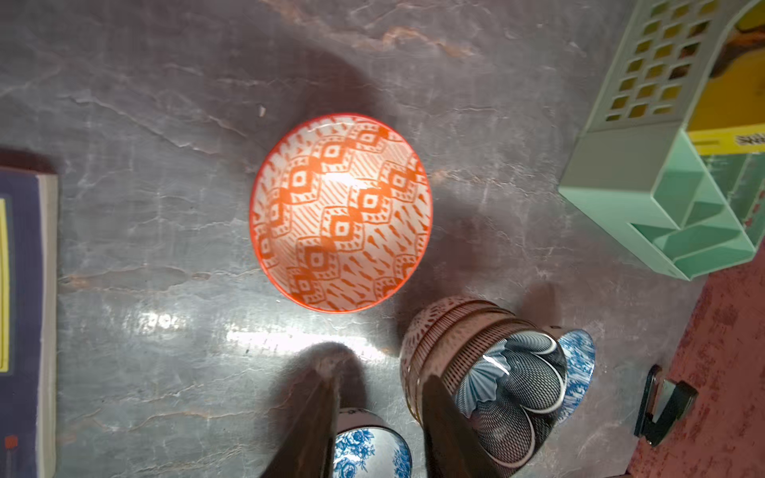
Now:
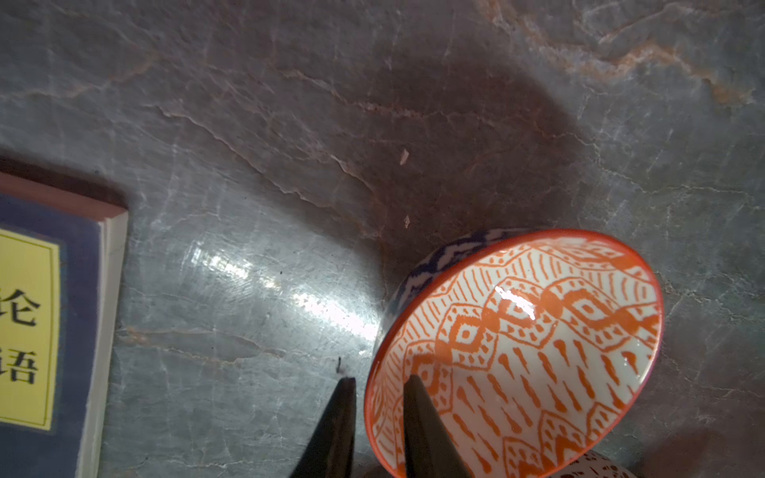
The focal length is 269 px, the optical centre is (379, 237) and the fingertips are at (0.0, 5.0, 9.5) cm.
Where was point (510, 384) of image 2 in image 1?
[377, 252]
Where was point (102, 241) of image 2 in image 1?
[40, 191]
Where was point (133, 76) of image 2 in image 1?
[48, 77]
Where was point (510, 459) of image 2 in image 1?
[377, 288]
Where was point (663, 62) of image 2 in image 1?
[409, 36]
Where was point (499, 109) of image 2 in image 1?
[318, 74]
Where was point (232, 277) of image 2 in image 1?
[153, 217]
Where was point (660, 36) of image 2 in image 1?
[400, 21]
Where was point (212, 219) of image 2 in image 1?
[128, 173]
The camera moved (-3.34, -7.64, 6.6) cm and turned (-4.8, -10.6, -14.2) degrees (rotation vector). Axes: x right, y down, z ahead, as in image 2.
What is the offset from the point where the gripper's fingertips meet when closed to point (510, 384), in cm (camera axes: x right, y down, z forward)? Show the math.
Match in image 1: (377, 252)
Lens distortion: small
Without the rotation = (377, 252) rotated by (4.8, 10.6, 14.2) degrees = (426, 235)
Shift in y = 235 − 384 = -149 px
Pixels from centre = 235 − 237 = -2 px
Depth = (focal length × move down − pixels from centre × move ahead) / shift = (269 × (-7.64) − (-2) × 6.6) / (-149) = (-2055.16 − (-13.2)) / (-149) = -2041.96 / (-149) = 13.7 cm
Right of the camera ≈ 6.8 cm
Down from the camera ≈ 7.0 cm
From the fingertips = (right, down, depth) − fingertips = (6.8, 7.0, 13.7) − (0.0, 5.0, 9.5) = (6.8, 2.0, 4.2) cm
Between the fingers? no
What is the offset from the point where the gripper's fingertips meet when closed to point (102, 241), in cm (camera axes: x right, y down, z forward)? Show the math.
Match in image 1: (40, 191)
Lens distortion: small
Without the rotation = (40, 191) rotated by (4.8, 10.6, 14.2) degrees = (158, 113)
Shift in y = 113 − 241 = -128 px
Pixels from centre = 113 − 237 = -124 px
Depth = (focal length × move down − pixels from centre × move ahead) / shift = (269 × (-7.64) − (-124) × 6.6) / (-128) = (-2055.16 − (-818.4)) / (-128) = -1236.76 / (-128) = 9.7 cm
Right of the camera = (x − centre x) × depth / focal length = (102 − 379) × 9.7 / 269 = -10.0 cm
Down from the camera = (y − centre y) × depth / focal length = (241 − 237) × 9.7 / 269 = 0.1 cm
From the fingertips = (right, down, depth) − fingertips = (-10.0, 0.1, 9.7) − (0.0, 5.0, 9.5) = (-10.0, -4.9, 0.2) cm
Between the fingers? no
